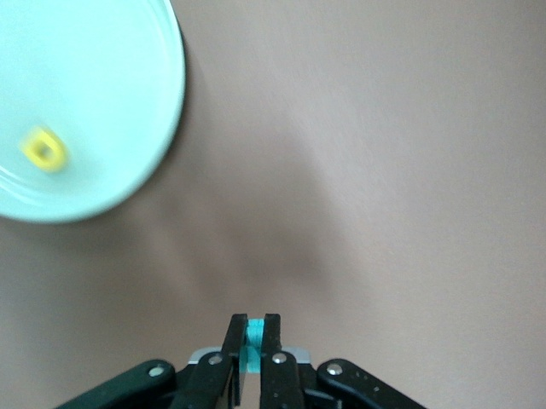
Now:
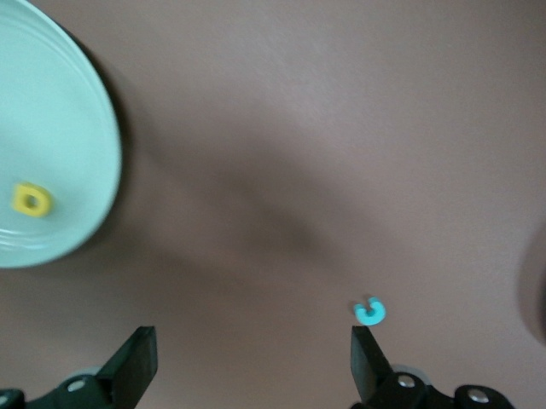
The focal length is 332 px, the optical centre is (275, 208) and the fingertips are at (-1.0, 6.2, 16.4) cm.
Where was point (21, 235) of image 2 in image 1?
[17, 181]
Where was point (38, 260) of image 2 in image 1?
[25, 215]
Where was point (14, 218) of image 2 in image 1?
[17, 160]
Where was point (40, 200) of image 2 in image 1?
[54, 154]
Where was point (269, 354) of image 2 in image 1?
out of view
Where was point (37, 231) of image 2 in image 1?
[36, 184]
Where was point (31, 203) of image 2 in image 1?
[43, 153]
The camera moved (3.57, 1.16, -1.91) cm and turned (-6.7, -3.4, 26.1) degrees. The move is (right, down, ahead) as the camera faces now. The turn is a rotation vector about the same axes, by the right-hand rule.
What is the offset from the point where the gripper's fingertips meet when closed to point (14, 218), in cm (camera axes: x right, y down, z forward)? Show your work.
In image 1: (17, 160)
Lens distortion: small
Corrected for the turn = (17, 160) rotated by (6.7, 3.4, -26.1) degrees = (43, 235)
Parallax in x = 43 - 14 = 29 px
Pixels from centre = 43 - 275 = -232 px
Depth = (focal length * move right - pixels from centre * move ahead) / parallax = (332 * 3.57 - (-232) * (-1.91)) / 29 = (1185.24 - 443.12) / 29 = 742.12 / 29 = 25.6 cm
Right of the camera ≈ -20.4 cm
Down from the camera ≈ 0.8 cm
Offset = (right, down, depth) - fingertips = (-20.4, 0.8, 25.6) - (-1.0, 6.2, 16.4) = (-19.4, -5.4, 9.2) cm
If I closed now, would that point be between the fingertips? no
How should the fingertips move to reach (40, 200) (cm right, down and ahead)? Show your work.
In image 1: (54, 154)
Lens distortion: small
Corrected for the turn = (54, 154) rotated by (6.7, 3.4, -26.1) degrees = (70, 214)
Parallax in x = 70 - 40 = 30 px
Pixels from centre = 70 - 275 = -205 px
Depth = (focal length * move right - pixels from centre * move ahead) / parallax = (332 * 3.57 - (-205) * (-1.91)) / 30 = (1185.24 - 391.55) / 30 = 793.69 / 30 = 26.5 cm
Right of the camera ≈ -19.0 cm
Down from the camera ≈ -0.6 cm
Offset = (right, down, depth) - fingertips = (-19.0, -0.6, 26.5) - (-1.0, 6.2, 16.4) = (-18.0, -6.8, 10.1) cm
If I closed now, would that point be between the fingertips? no
